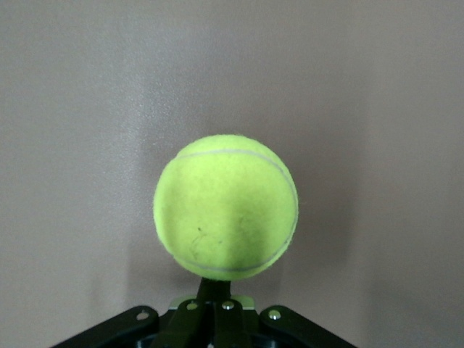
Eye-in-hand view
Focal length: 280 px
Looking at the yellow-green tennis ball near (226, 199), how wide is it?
Best guess: 2.3 inches.
